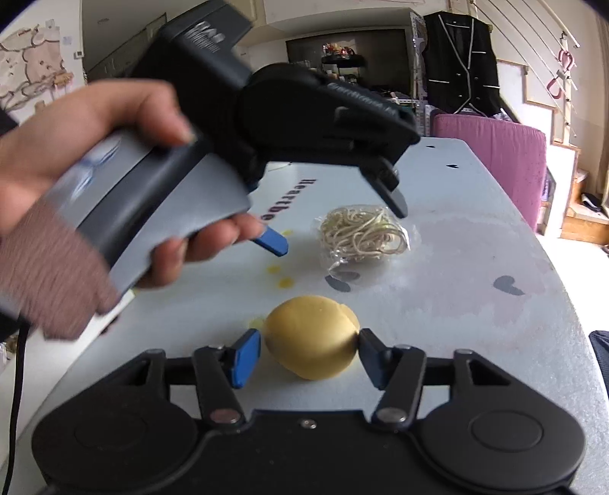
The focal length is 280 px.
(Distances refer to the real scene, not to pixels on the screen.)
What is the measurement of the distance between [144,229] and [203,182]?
0.04m

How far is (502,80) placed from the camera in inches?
44.54

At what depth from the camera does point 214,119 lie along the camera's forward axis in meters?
0.11

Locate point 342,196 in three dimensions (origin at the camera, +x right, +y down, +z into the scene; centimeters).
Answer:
(4.7, -10.1, 41.0)

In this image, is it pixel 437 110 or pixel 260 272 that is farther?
pixel 437 110

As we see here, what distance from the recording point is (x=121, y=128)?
0.08 meters

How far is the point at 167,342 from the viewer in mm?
199

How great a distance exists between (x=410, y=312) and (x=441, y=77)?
1688 mm

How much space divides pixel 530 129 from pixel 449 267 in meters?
1.63

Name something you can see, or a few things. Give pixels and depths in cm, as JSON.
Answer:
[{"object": "soft yellow ball", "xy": [311, 337], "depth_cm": 15.0}, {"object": "bag", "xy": [361, 232], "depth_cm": 24.0}]

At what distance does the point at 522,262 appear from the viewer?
0.23 m

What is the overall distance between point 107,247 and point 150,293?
0.21 metres

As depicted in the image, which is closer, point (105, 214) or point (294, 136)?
point (105, 214)

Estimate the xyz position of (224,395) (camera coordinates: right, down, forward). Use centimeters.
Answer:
(-2.1, 3.3, 6.3)

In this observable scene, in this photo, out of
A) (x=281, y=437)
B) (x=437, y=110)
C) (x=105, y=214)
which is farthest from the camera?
(x=437, y=110)

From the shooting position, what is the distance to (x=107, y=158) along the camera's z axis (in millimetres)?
77

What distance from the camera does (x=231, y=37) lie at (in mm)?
98

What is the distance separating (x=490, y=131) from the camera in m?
1.24
